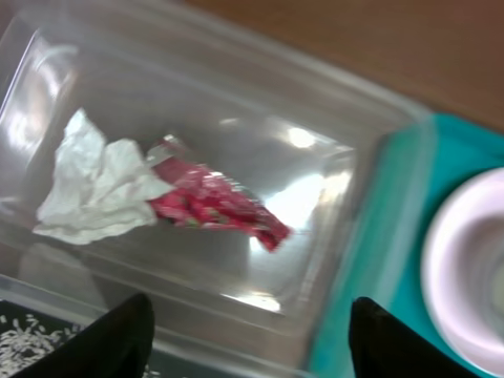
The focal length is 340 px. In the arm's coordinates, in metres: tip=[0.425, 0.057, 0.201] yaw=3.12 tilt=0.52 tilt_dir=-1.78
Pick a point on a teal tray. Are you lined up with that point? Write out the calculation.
Teal tray: pixel (475, 150)
Going straight down, the gripper lands at: (227, 240)
Gap right in the picture ≈ 0.231 m
Gap up in the picture ≈ 0.085 m
Picture right, in the arm's axes = (cos(yaw), sin(yaw)) = (cos(3.12), sin(3.12)) = (-1.000, 0.022)
Picture up, in the arm's axes = (-sin(yaw), cos(yaw)) = (-0.022, -1.000)
Move = gap right × picture right + gap up × picture up = 0.231 × (-1.000, 0.022) + 0.085 × (-0.022, -1.000) = (-0.233, -0.080) m
New position = tip + move = (0.425, 0.057) + (-0.233, -0.080) = (0.192, -0.023) m
Distance to move = √((-0.233)² + (-0.080)²) = 0.246 m
Lined up (within 0.02 m)? 0.246 ≥ 0.02, so no
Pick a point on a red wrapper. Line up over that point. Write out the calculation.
Red wrapper: pixel (208, 204)
Going straight down, the gripper lands at: (227, 240)
Gap right in the picture ≈ -0.016 m
Gap up in the picture ≈ 0.032 m
Picture right, in the arm's axes = (cos(yaw), sin(yaw)) = (cos(3.12), sin(3.12)) = (-1.000, 0.022)
Picture up, in the arm's axes = (-sin(yaw), cos(yaw)) = (-0.022, -1.000)
Move = gap right × picture right + gap up × picture up = -0.016 × (-1.000, 0.022) + 0.032 × (-0.022, -1.000) = (0.015, -0.032) m
New position = tip + move = (0.425, 0.057) + (0.015, -0.032) = (0.440, 0.025) m
Distance to move = √(0.015² + (-0.032)²) = 0.035 m
Lined up before moving (within 0.02 m)? 0.035 ≥ 0.02, so no
